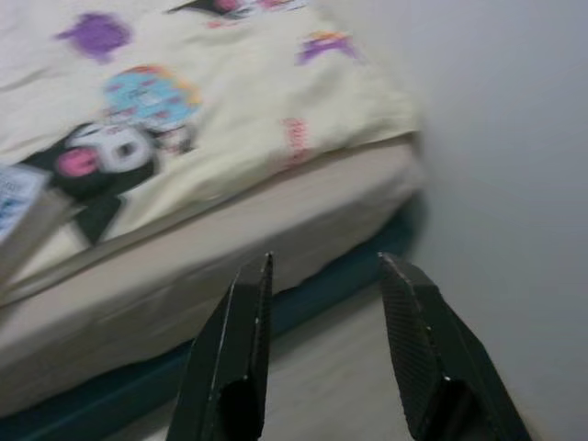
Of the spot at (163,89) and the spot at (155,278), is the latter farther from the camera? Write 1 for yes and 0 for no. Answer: 0
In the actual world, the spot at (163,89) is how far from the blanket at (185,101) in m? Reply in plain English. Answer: They're about 0.044 metres apart.
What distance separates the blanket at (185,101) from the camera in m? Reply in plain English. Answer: Around 0.587 metres.
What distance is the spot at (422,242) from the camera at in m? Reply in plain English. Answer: 0.816 metres, roughly.
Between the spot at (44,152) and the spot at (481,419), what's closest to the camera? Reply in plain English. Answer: The spot at (481,419) is the nearer one.
